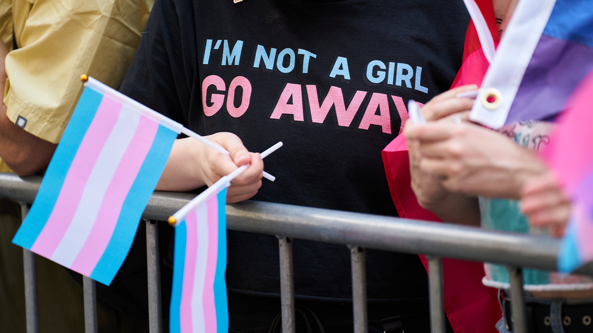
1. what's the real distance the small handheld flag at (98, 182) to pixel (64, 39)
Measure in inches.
13.8 in.
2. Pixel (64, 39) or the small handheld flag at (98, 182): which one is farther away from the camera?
Pixel (64, 39).
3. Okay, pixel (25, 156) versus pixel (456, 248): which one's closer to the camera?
Pixel (456, 248).
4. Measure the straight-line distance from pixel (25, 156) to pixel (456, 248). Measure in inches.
27.1 in.
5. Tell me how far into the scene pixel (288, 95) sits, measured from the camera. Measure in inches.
44.3 in.
